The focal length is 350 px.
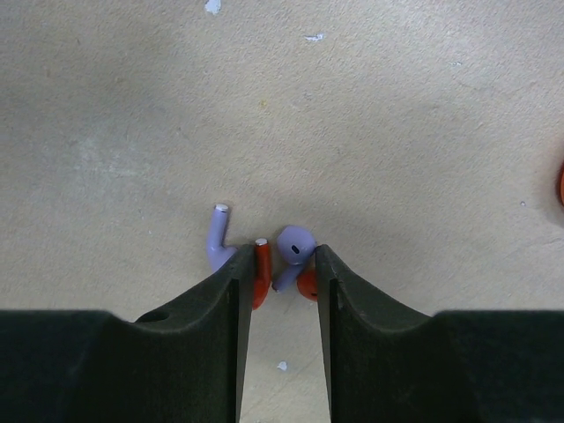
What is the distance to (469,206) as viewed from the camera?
154 millimetres

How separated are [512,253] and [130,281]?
17.9 cm

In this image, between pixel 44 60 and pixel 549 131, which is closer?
pixel 44 60

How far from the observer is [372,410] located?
2.49 inches

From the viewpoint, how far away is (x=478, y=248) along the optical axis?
162 millimetres

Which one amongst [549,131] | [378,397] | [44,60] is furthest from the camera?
[549,131]

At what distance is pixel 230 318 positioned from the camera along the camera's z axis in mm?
81

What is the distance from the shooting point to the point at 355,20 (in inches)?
4.85

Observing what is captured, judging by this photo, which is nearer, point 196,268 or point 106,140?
point 106,140

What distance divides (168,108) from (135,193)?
0.037 m

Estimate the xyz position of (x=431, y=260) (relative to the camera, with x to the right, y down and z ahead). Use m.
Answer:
(0.068, 0.021, 0.162)

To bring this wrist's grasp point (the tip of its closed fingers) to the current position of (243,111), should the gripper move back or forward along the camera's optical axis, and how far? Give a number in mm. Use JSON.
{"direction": "back", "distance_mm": 18}

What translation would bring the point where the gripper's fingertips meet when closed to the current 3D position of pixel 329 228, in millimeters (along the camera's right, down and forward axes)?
(19, -10, 2)

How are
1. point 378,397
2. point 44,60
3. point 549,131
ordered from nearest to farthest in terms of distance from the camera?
point 378,397 → point 44,60 → point 549,131

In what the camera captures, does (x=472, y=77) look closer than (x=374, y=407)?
No

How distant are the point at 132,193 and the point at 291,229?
2.63 inches

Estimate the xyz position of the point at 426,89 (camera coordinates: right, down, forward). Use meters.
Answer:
(0.054, -0.049, 0.134)

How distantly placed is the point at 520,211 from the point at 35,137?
205mm

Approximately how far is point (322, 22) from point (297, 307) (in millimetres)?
121

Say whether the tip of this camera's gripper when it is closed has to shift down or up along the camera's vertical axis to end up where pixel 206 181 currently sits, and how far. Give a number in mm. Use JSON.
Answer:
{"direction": "up", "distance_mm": 30}

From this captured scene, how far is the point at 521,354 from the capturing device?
3.3cm

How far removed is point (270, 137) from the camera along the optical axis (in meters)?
0.136

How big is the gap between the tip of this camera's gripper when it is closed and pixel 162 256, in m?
0.054

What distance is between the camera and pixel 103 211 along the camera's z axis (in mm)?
141

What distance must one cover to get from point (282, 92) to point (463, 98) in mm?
72

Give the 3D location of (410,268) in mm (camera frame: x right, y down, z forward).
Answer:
(58, 25, 163)

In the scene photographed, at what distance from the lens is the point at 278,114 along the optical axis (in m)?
0.133
